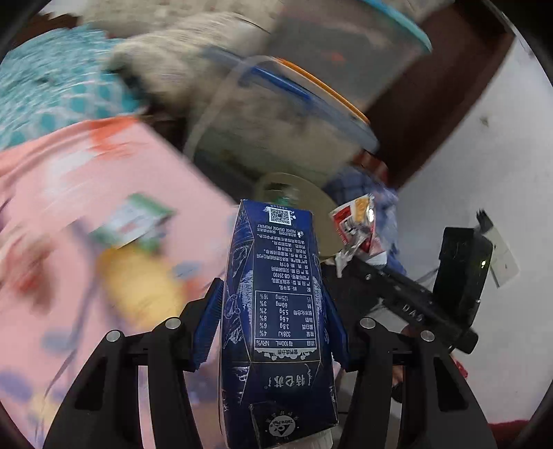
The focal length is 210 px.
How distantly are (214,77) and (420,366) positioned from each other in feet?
1.83

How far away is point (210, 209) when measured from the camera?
0.952 ft

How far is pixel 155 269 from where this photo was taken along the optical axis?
7.28 inches

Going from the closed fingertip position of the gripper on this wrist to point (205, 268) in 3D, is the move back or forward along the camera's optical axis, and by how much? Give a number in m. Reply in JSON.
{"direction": "forward", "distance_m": 0.103}

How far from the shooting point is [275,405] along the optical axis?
6.0 centimetres

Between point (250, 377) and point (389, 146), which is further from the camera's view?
point (389, 146)

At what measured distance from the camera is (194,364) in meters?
0.06

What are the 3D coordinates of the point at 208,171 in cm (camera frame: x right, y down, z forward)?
(-18.1, -17.6, 57.4)

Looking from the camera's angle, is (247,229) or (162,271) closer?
(247,229)

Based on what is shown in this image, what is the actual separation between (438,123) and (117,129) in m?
1.41

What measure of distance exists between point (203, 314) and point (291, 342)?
0.129 ft

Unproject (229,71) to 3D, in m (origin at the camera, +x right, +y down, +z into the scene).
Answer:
(-0.093, -0.352, 0.360)

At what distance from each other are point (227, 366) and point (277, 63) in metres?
0.45

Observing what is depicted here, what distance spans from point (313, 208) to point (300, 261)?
41.0 cm

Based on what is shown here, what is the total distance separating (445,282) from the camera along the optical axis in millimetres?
154

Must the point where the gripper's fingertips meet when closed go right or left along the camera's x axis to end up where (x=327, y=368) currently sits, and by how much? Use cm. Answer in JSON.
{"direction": "right", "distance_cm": 2.4}

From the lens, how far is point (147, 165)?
0.957ft

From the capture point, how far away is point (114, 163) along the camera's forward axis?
263 mm

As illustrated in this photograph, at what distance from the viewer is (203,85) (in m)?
0.41

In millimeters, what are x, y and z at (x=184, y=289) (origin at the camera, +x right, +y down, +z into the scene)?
(-93, 60, 206)

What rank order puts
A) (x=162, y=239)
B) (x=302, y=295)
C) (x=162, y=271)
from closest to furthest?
(x=302, y=295) → (x=162, y=271) → (x=162, y=239)

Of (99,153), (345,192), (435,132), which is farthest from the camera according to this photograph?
(435,132)

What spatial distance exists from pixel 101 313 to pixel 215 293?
0.486ft

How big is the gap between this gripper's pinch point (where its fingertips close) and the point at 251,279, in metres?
0.04

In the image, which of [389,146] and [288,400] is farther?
[389,146]

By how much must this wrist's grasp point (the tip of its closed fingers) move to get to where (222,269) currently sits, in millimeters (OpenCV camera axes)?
(-58, 9, 113)

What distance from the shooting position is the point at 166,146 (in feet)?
1.11
